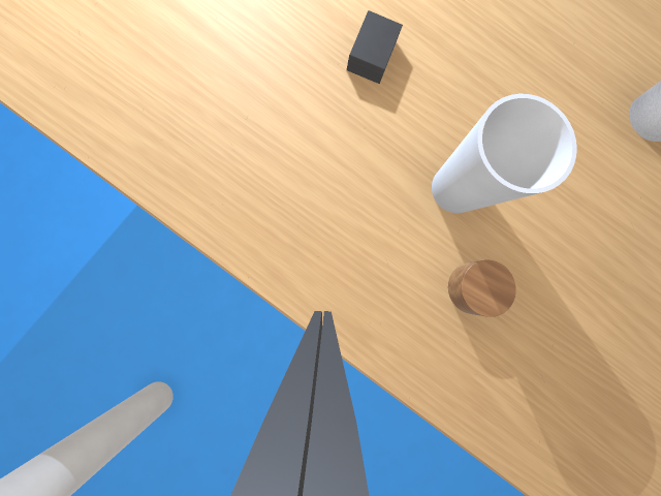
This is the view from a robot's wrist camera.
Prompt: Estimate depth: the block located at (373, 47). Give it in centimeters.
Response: 29.4

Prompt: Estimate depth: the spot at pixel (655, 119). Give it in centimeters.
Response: 30.7

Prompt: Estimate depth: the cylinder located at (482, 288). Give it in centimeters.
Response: 27.1

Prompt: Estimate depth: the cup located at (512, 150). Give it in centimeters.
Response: 25.6

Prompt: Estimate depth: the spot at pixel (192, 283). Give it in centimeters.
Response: 102.8

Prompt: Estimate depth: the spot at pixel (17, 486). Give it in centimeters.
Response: 47.8

